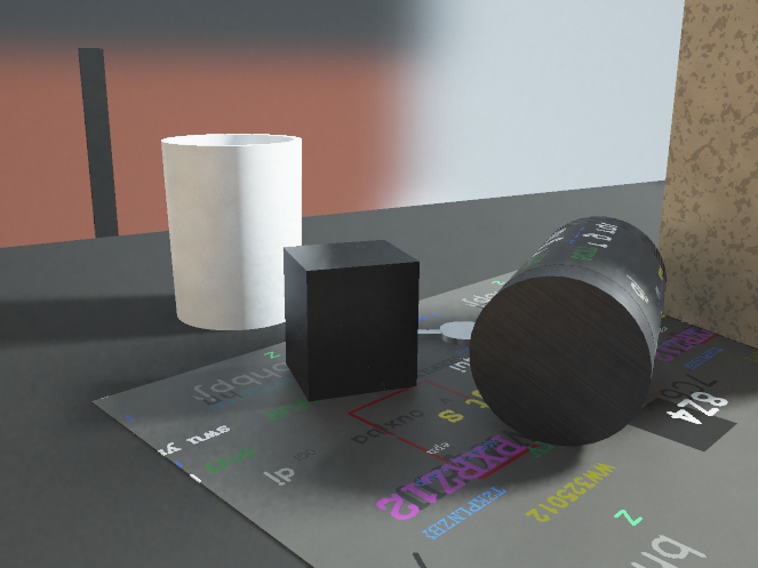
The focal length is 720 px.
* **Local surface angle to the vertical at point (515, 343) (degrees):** 0 deg
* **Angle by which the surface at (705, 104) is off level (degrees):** 90 deg
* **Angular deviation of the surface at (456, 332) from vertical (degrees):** 89 deg
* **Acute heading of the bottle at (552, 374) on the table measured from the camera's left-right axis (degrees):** 67 deg
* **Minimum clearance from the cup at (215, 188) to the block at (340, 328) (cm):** 4.7 cm
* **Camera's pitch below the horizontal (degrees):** 16 deg
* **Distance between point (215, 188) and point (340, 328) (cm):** 10.1 cm
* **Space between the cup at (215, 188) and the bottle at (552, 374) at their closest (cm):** 11.1 cm
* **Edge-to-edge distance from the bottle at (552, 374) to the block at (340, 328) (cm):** 2.7 cm
